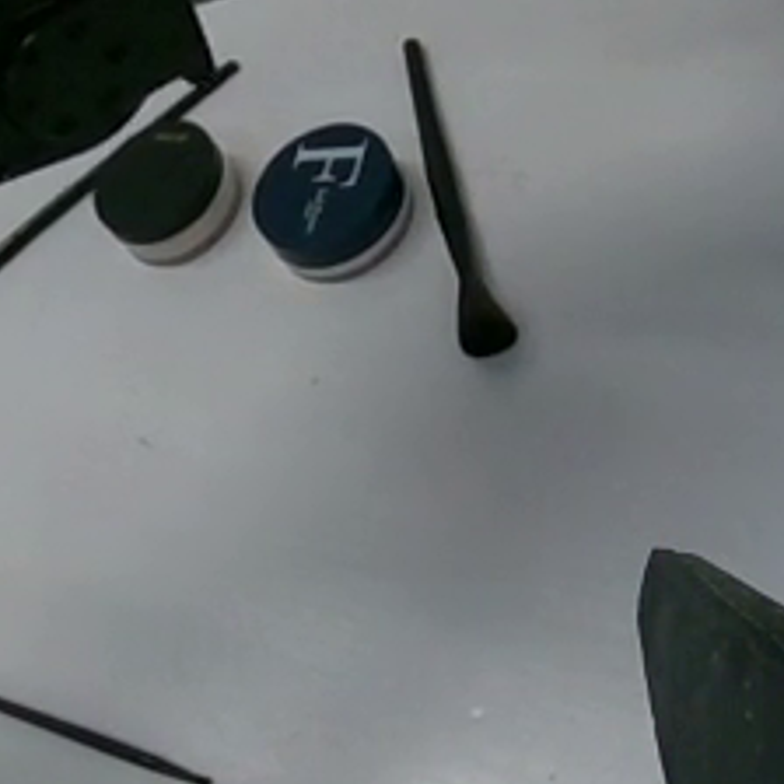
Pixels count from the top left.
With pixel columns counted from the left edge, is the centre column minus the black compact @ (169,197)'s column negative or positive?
Positive.
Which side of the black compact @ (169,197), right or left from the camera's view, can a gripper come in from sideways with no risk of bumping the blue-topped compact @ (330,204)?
Left.
